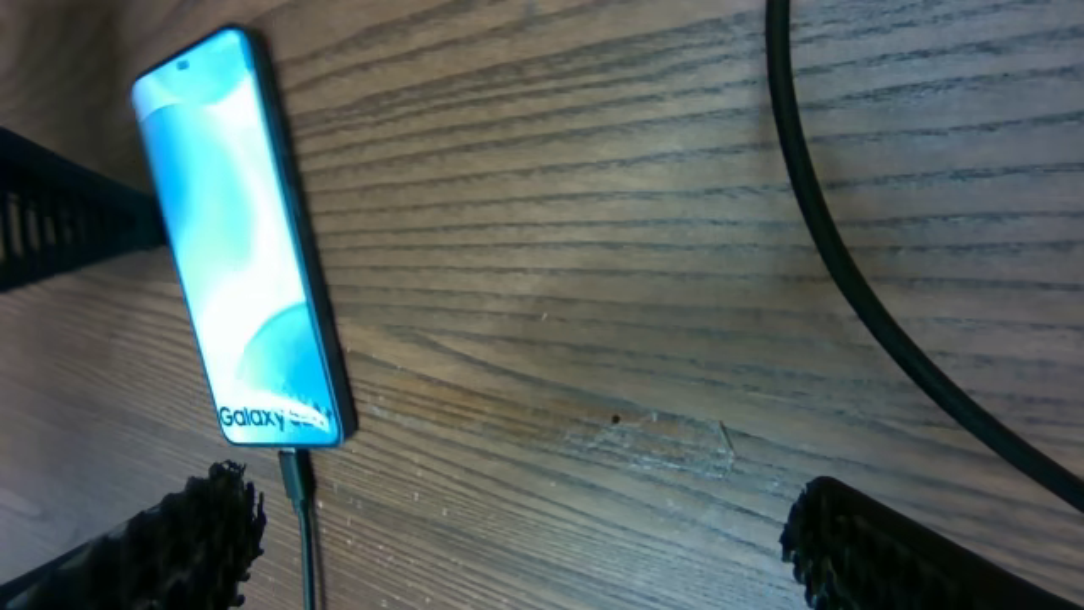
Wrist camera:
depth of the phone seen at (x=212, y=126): 19.8 centimeters
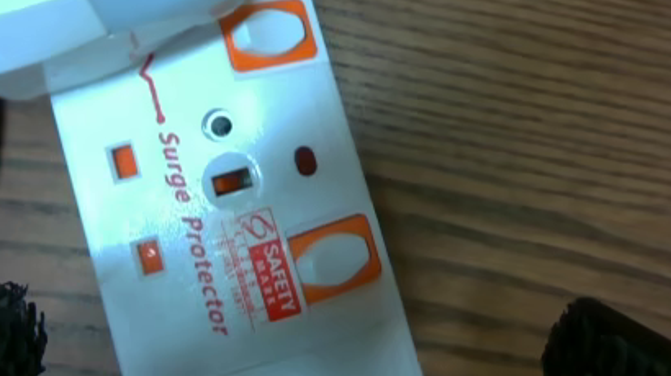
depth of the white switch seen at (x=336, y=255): 12.1 centimeters
